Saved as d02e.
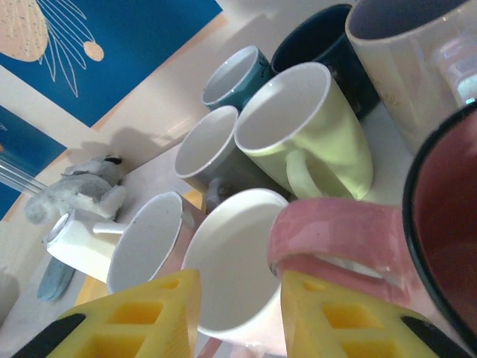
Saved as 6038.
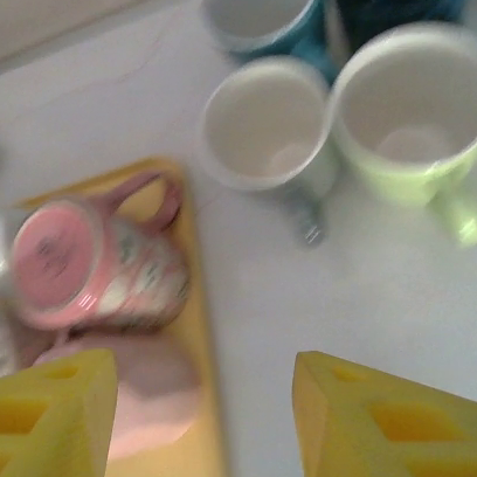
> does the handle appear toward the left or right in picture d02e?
Left.
